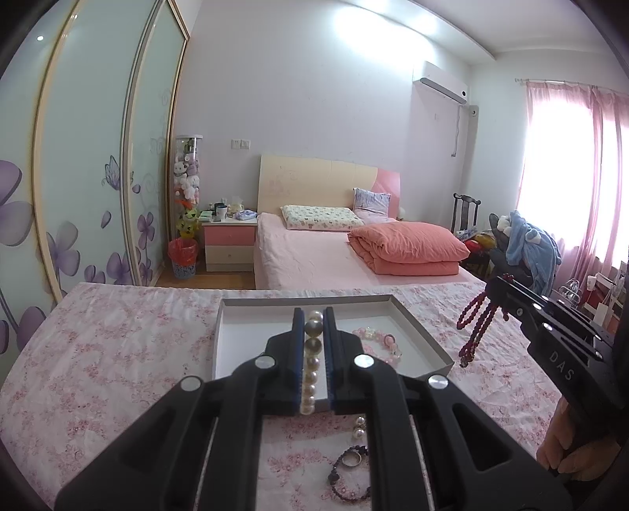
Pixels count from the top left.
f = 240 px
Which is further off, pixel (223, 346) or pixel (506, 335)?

Pixel (506, 335) is more distant.

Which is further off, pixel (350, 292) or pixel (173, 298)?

Pixel (350, 292) is more distant.

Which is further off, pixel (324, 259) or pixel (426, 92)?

Pixel (426, 92) is more distant.

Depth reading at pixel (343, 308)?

About 44.0 cm.

